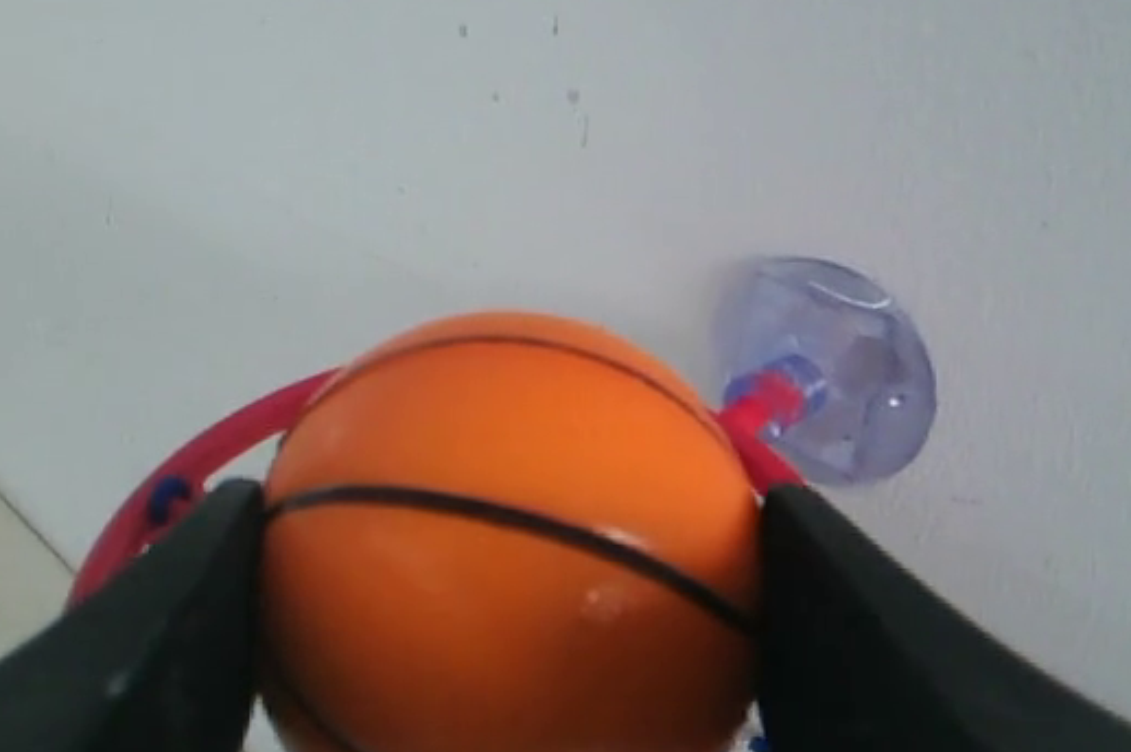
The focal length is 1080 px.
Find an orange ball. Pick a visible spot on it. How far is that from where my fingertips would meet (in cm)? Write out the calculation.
Where the fingertips would meet: pixel (514, 559), depth: about 12.0 cm
Orange ball: pixel (510, 578), depth: about 9.4 cm
Forward = object depth - fingertip depth = 9.4 - 12.0 = -2.6 cm
Right of the fingertips: about 0.0 cm
Down from the fingertips: about -0.5 cm
Distance = sqrt(forward^2 + right^2 + down^2) = sqrt((-2.6)^2 + 0.0^2 + (-0.5)^2) = 2.6 cm
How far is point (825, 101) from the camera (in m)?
0.18
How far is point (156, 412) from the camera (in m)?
0.38
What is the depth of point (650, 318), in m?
0.22
